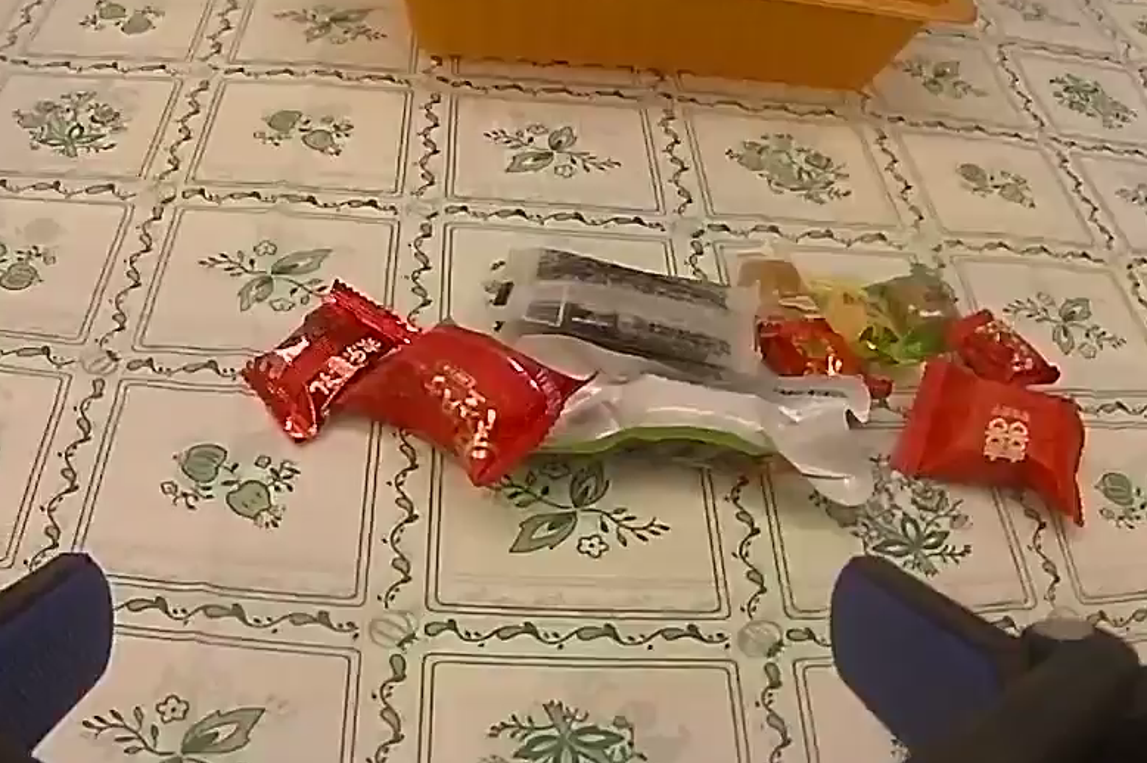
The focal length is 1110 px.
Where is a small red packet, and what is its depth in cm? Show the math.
Pixel: (328, 366)
Edge pixels: (269, 412), (376, 304)
Apparent size = sqrt((376 - 269)**2 + (412 - 304)**2) = 152 px
Real size ~ 4.9 cm
Depth = focal length * real size / apparent size = 1110 * 4.9 / 152 = 35.8 cm
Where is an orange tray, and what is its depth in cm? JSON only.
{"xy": [653, 24], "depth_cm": 46.0}
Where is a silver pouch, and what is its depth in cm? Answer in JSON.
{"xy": [717, 423], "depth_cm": 31.5}
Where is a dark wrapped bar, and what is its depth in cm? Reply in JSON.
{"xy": [628, 310], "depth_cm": 35.1}
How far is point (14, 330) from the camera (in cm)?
35.2
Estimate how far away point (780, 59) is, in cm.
47.7
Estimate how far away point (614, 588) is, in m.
0.30
